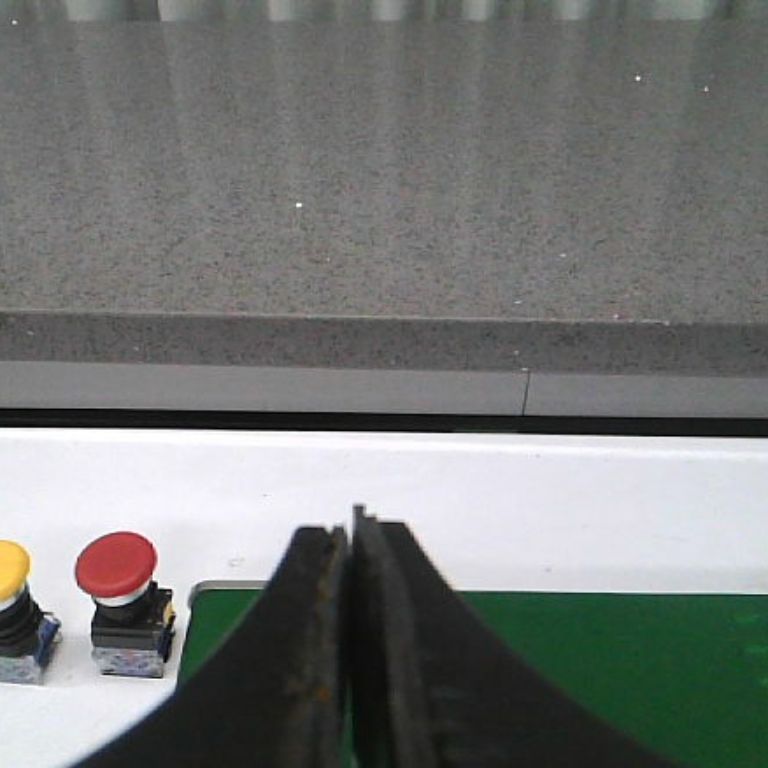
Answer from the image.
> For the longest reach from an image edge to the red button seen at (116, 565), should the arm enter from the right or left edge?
right
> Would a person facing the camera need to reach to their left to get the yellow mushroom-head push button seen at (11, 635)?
no
